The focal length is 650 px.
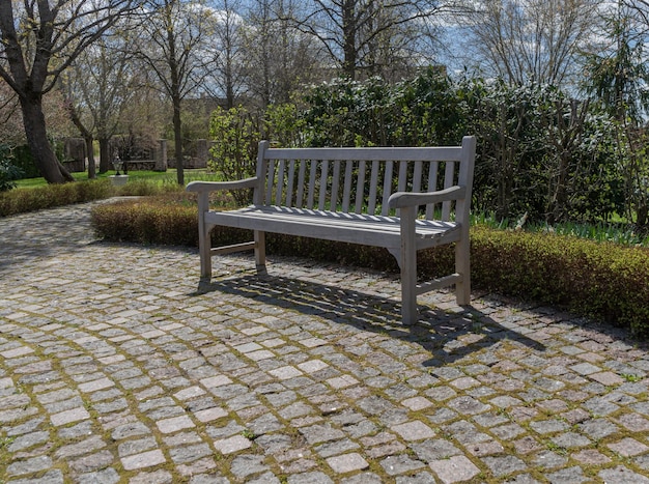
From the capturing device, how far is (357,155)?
5223 millimetres

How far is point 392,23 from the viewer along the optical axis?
1634 cm

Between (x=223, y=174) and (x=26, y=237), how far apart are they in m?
2.94

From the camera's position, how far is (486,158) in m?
7.46

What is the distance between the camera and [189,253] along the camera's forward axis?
7.20m

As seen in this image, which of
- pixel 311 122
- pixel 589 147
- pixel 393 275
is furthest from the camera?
pixel 311 122

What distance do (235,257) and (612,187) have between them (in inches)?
161

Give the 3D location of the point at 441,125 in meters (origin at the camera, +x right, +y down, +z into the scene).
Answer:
(1.37, -1.36, 7.60)

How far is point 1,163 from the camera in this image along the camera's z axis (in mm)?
13164

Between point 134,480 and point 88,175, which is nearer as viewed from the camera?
point 134,480

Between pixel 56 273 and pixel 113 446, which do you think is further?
pixel 56 273

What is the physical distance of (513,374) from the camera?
135 inches

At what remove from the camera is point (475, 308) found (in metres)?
4.66

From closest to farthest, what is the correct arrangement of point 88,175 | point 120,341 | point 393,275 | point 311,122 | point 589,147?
point 120,341, point 393,275, point 589,147, point 311,122, point 88,175

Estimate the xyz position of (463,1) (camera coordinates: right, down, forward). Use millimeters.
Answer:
(3540, -6106, 16453)

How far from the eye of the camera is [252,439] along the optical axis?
277cm

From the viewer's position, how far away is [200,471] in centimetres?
253

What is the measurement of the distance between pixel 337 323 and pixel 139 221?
174 inches

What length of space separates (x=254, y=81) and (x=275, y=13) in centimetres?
395

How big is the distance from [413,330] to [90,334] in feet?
6.97

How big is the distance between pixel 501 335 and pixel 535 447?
1.46 m

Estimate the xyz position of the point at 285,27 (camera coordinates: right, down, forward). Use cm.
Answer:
(-102, -561, 1694)

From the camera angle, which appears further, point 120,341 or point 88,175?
point 88,175
